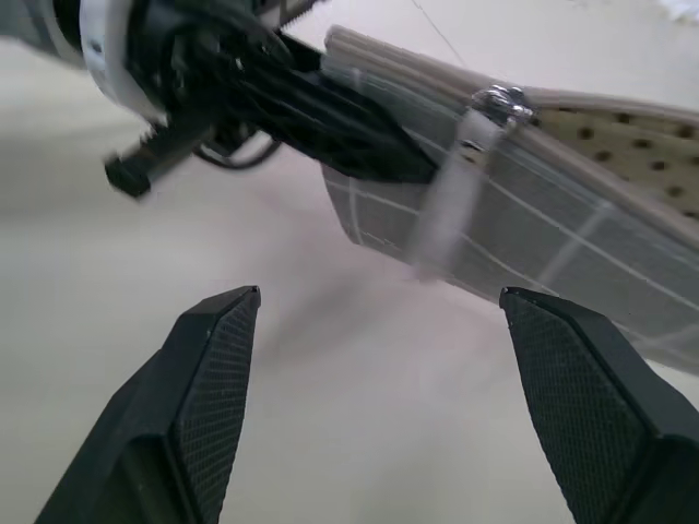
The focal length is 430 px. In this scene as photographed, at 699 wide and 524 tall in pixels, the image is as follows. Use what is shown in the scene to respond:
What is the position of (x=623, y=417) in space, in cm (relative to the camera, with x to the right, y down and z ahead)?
(3.9, 2.2, 5.9)

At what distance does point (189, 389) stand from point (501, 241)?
0.389 feet

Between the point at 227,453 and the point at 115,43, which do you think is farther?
the point at 115,43

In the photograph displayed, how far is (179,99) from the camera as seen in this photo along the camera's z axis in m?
0.145

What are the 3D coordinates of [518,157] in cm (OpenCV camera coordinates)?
(5.1, -3.0, 12.5)

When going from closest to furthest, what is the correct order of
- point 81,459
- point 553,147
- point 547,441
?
1. point 81,459
2. point 547,441
3. point 553,147

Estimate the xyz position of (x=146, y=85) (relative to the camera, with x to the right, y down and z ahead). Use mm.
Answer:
(-68, -61, 148)

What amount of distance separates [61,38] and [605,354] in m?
0.191

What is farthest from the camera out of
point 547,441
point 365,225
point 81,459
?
point 365,225

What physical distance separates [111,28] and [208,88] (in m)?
0.035

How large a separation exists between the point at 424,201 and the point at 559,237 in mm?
45

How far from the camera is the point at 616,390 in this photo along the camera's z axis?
6.1cm

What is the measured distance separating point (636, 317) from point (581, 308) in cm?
8.6

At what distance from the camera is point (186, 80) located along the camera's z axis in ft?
0.471

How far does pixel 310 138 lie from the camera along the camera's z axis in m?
0.141

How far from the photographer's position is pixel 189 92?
0.143 metres

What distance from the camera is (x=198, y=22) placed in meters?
0.133

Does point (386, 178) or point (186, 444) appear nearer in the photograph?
point (186, 444)

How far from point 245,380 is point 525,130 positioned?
10.0cm

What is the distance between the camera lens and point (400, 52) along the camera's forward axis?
130 millimetres

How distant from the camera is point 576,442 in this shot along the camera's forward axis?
0.070m

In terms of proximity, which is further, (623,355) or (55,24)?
(55,24)

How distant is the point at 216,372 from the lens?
2.77 inches
